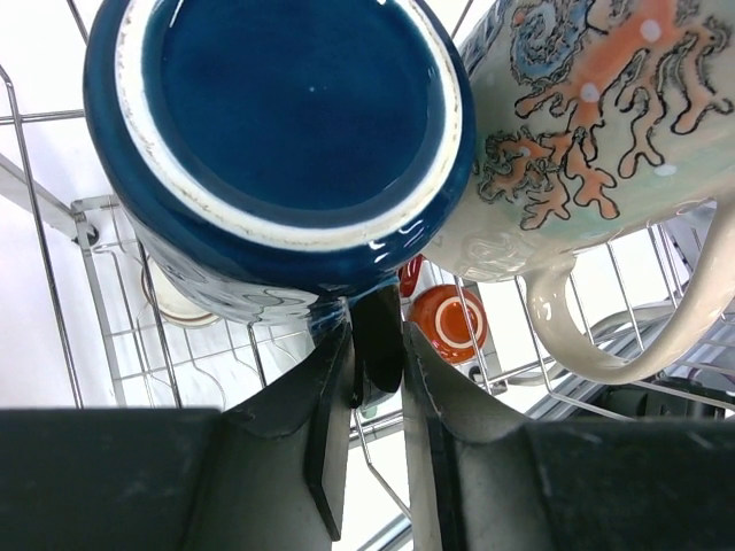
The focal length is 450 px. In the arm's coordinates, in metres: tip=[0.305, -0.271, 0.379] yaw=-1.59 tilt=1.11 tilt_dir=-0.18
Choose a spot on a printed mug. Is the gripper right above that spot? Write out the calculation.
Printed mug: pixel (605, 96)
Going straight down, the gripper lands at: (281, 360)
Gap right in the image ~ 0.024 m
Gap up in the image ~ 0.041 m
Image right, in the arm's axes = (cos(yaw), sin(yaw)) = (cos(-1.59), sin(-1.59)) = (-0.019, -1.000)
Image up, in the arm's axes = (-sin(yaw), cos(yaw)) = (1.000, -0.019)
Move = gap right * image right + gap up * image up = 0.024 * (-0.019, -1.000) + 0.041 * (1.000, -0.019) = (0.041, -0.025) m
Goal = tip + move = (0.305, -0.271) + (0.041, -0.025) = (0.346, -0.296) m
Length of the move = sqrt(0.041**2 + (-0.025)**2) = 0.048 m
Lined up (within 0.02 m)? 0.048 >= 0.02, so no
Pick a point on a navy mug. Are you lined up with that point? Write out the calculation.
Navy mug: pixel (284, 142)
Going straight down, the gripper lands at: (281, 360)
Gap right in the image ~ -0.038 m
Gap up in the image ~ 0.030 m
Image right, in the arm's axes = (cos(yaw), sin(yaw)) = (cos(-1.59), sin(-1.59)) = (-0.019, -1.000)
Image up, in the arm's axes = (-sin(yaw), cos(yaw)) = (1.000, -0.019)
Move = gap right * image right + gap up * image up = -0.038 * (-0.019, -1.000) + 0.030 * (1.000, -0.019) = (0.031, 0.037) m
Goal = tip + move = (0.305, -0.271) + (0.031, 0.037) = (0.336, -0.234) m
Length of the move = sqrt(0.031**2 + 0.037**2) = 0.048 m
Lined up (within 0.02 m)? 0.048 >= 0.02, so no
